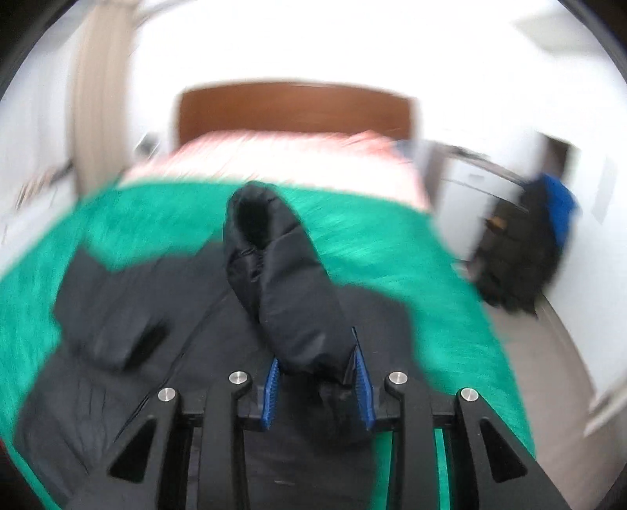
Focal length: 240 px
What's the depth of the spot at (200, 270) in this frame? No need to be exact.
44 centimetres
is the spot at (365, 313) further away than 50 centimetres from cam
no
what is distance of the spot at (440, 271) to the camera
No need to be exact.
57 centimetres
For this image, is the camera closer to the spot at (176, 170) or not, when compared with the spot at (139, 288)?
no
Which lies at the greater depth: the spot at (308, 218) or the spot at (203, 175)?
the spot at (203, 175)
